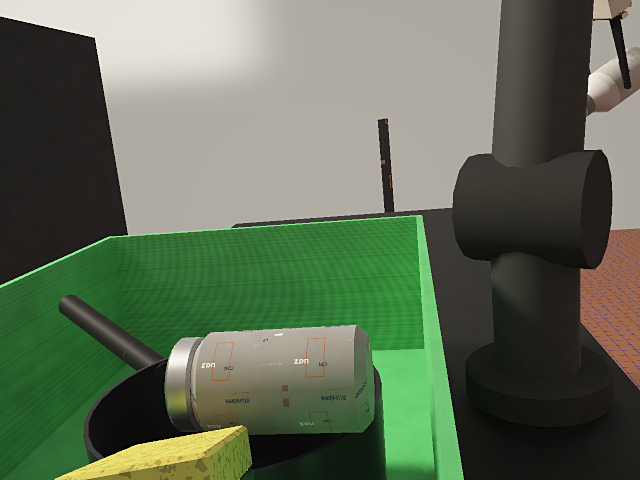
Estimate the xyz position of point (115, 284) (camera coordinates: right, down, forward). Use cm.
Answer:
(-26.3, 5.7, 76.2)

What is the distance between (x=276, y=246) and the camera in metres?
0.731

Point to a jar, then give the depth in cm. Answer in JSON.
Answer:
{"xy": [273, 381], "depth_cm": 32.2}

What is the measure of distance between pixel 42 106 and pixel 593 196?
1334 millimetres

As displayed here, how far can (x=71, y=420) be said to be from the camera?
2.096ft

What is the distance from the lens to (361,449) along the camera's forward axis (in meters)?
0.355

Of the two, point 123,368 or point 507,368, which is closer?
point 507,368

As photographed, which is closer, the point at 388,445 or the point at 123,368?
the point at 388,445

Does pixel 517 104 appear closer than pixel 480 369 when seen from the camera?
Yes

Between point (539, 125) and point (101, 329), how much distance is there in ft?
1.411

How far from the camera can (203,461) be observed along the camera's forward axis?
223 millimetres

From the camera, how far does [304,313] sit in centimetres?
74.5

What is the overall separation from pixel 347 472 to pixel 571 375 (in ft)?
1.031

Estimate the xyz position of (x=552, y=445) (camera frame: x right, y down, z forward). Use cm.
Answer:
(20.3, 17.9, 51.8)

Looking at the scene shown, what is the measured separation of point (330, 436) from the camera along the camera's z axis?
1.634ft

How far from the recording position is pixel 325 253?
72.4 cm

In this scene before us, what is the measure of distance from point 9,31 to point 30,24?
0.093 meters

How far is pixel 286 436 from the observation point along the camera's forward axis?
51.8 cm
